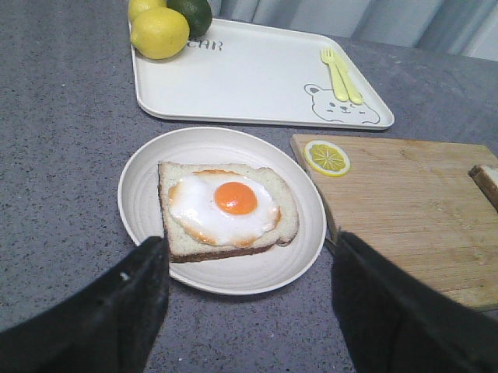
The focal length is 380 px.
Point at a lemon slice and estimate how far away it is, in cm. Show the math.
Position in the image: (324, 155)
Edges: (305, 145), (347, 170)
Apparent size = sqrt((347 - 305)^2 + (170 - 145)^2) = 49 px
True size: about 5.8 cm
Depth = focal length * true size / apparent size = 380 * 5.8 / 49 = 45.0 cm
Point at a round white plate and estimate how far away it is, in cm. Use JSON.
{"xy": [261, 272], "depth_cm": 33.3}
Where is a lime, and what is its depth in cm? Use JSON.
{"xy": [198, 13], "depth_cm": 54.3}
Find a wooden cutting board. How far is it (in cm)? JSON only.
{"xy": [408, 197], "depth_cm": 44.6}
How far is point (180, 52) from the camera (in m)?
0.554
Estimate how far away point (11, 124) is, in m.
0.381
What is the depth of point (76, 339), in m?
0.066
